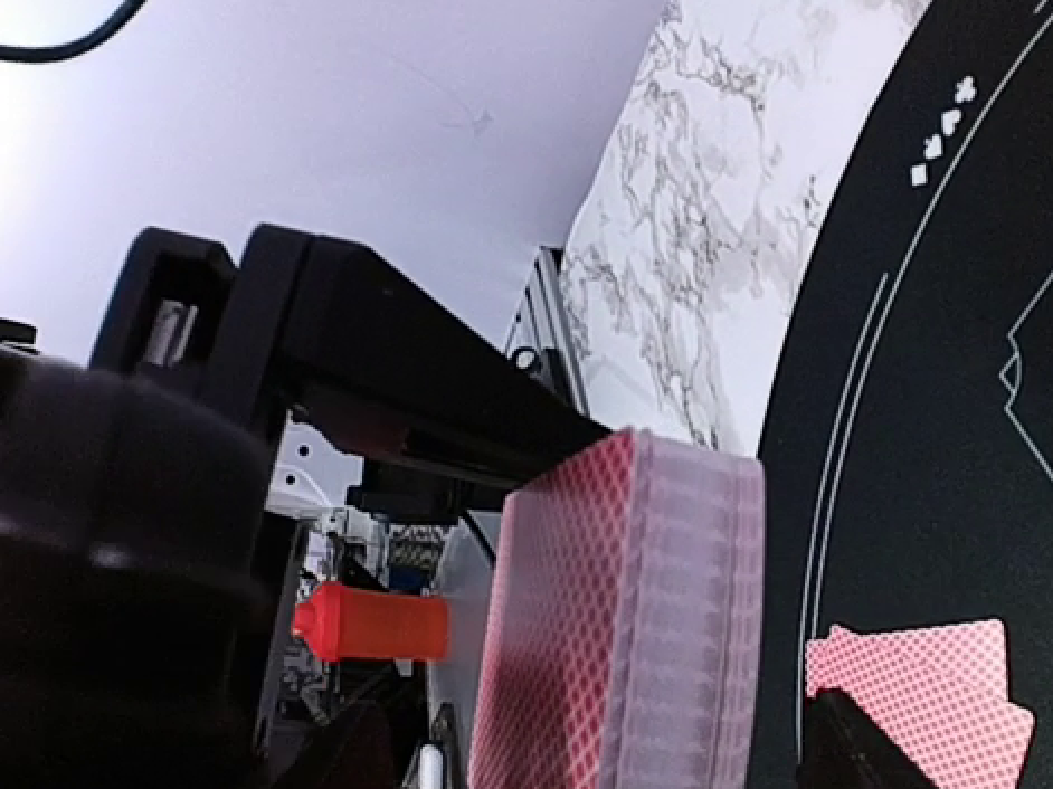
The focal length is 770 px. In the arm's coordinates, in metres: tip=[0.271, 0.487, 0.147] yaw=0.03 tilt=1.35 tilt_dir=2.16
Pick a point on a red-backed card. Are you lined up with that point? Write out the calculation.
Red-backed card: pixel (969, 738)
Spot straight below the gripper: (598, 737)
Error right in the picture ≈ -0.050 m, ignoring height (the point only appears right of the landing spot because of the viewpoint)
Error up in the picture ≈ -0.008 m
Picture right, in the arm's axes = (cos(yaw), sin(yaw)) = (cos(0.03), sin(0.03)) = (1.000, 0.030)
Picture up, in the arm's axes = (-sin(yaw), cos(yaw)) = (-0.030, 1.000)
Move = error right × picture right + error up × picture up = -0.050 × (1.000, 0.030) + (-0.008) × (-0.030, 1.000) = (-0.050, -0.009) m
New position = tip + move = (0.271, 0.487) + (-0.050, -0.009) = (0.221, 0.478) m
Distance to move = √((-0.050)² + (-0.009)²) = 0.051 m
Lined up (within 0.02 m)? 0.051 ≥ 0.02, so no
